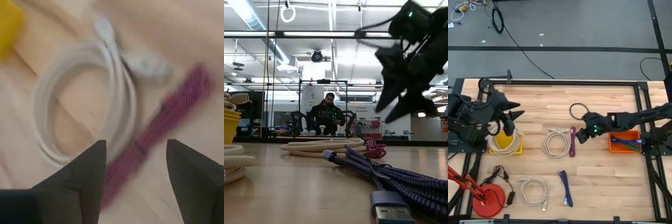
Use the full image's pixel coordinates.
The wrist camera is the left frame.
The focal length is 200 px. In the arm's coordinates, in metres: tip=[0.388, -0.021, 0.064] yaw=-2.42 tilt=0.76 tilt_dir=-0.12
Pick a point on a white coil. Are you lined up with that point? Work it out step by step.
White coil: at (102, 99)
Going straight down, the gripper lands at: (177, 149)
Error right in the picture ≈ -0.078 m
Error up in the picture ≈ 0.052 m
Picture right, in the arm's axes = (cos(yaw), sin(yaw)) = (cos(-2.42), sin(-2.42)) = (-0.751, -0.661)
Picture up, in the arm's axes = (-sin(yaw), cos(yaw)) = (0.661, -0.751)
Move = error right · picture right + error up · picture up = -0.078 · (-0.751, -0.661) + 0.052 · (0.661, -0.751) = (0.093, 0.013) m
Target = tip + move = (0.388, -0.021) + (0.093, 0.013) = (0.481, -0.008) m
Distance to move = √(0.093² + 0.013²) = 0.094 m
Lined up (within 0.02 m)? 0.094 ≥ 0.02, so no
